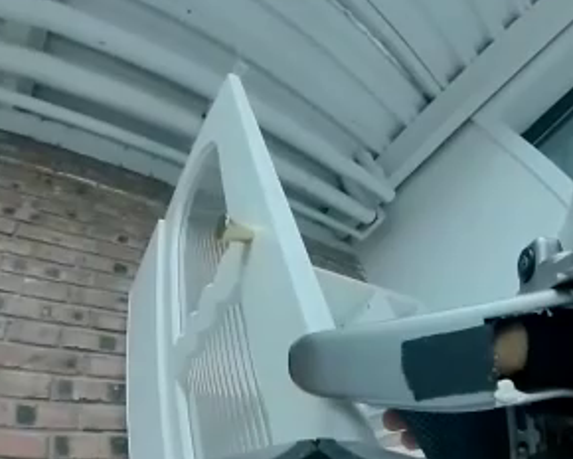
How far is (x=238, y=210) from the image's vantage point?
0.768 ft

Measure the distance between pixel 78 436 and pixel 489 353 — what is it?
0.66 meters

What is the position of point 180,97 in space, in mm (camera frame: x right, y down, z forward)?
(-362, -463, 1015)

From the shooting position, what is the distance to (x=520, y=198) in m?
1.12

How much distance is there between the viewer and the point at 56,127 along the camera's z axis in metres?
0.92

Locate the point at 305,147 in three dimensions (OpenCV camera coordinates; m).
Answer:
(0.070, -0.318, 1.169)

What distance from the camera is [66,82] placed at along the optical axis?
2.596 ft

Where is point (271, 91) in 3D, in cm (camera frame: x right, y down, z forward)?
(-7.2, -63.9, 138.2)

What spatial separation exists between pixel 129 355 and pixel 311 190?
967 millimetres

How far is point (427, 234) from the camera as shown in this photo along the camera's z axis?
144.0cm

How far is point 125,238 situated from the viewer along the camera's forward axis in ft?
2.76

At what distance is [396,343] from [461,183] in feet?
5.14

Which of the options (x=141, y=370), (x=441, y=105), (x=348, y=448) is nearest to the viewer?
(x=348, y=448)

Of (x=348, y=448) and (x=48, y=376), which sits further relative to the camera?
(x=48, y=376)

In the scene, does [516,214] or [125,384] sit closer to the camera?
[125,384]

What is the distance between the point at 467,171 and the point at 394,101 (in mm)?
525

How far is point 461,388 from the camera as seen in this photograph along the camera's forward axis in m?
0.07

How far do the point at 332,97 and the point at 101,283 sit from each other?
4.246 feet

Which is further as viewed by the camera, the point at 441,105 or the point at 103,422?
the point at 441,105

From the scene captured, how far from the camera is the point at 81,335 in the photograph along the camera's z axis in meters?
0.56

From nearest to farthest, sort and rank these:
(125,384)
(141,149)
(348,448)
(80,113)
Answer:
(348,448)
(125,384)
(80,113)
(141,149)

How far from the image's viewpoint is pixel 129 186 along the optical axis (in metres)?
1.01

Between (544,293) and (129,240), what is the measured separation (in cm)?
94.7
